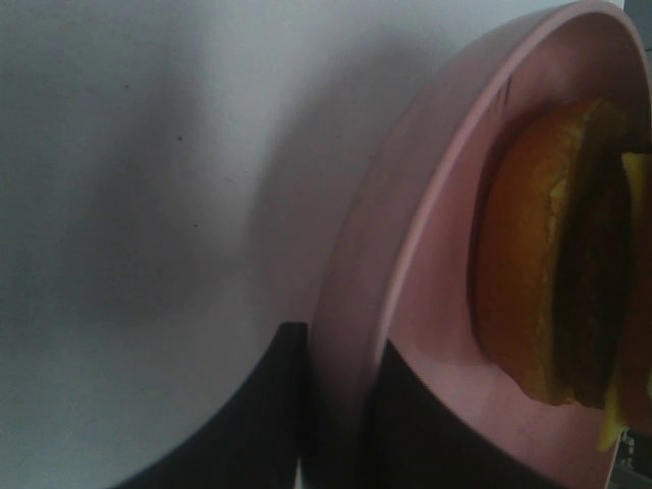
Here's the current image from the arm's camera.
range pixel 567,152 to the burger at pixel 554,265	31 mm
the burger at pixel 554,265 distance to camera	143 mm
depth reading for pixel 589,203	143 mm
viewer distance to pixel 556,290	147 mm
